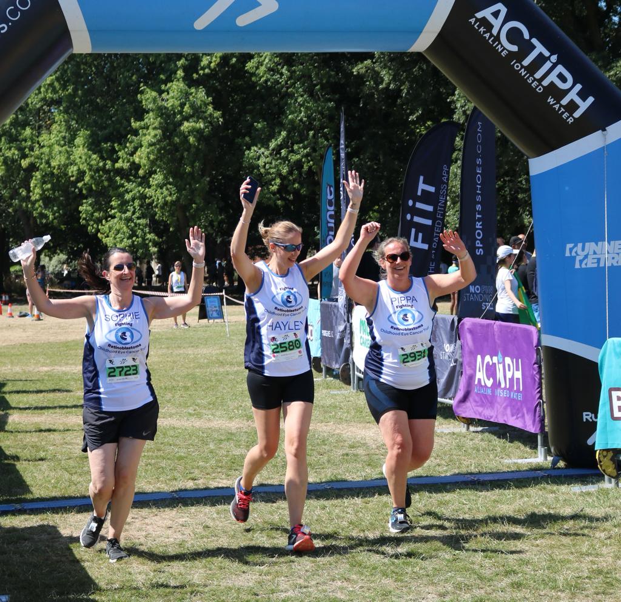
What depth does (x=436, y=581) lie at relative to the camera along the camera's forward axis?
4.89 m

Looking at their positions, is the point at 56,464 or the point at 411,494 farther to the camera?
the point at 56,464

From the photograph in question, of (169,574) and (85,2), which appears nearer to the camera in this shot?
(169,574)

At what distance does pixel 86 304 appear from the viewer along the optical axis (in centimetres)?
538

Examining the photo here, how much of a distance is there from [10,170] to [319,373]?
34357 mm

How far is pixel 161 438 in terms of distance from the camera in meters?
9.57

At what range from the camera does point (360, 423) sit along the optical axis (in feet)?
34.2

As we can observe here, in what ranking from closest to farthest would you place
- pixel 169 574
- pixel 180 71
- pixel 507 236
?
pixel 169 574, pixel 507 236, pixel 180 71

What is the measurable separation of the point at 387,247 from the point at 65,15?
290 centimetres

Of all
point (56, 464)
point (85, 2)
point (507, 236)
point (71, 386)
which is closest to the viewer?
point (85, 2)

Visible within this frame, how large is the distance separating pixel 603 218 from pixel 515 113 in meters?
1.13

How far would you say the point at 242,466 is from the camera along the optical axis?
8219 millimetres

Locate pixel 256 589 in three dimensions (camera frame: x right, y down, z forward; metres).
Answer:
(-0.30, 1.60, 4.81)

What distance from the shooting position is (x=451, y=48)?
23.1ft

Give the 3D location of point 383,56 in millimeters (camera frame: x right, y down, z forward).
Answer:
(2447, -8193, 28969)

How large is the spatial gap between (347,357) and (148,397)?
824 cm

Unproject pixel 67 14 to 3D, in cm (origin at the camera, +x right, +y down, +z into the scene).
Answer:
(-177, -208, 629)

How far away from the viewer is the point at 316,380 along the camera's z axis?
1449 cm

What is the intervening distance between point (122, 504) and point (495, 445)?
4.63m

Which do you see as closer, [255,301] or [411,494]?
[255,301]

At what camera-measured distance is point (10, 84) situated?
6199 mm

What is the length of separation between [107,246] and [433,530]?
3988cm

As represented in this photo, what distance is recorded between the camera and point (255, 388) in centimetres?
568
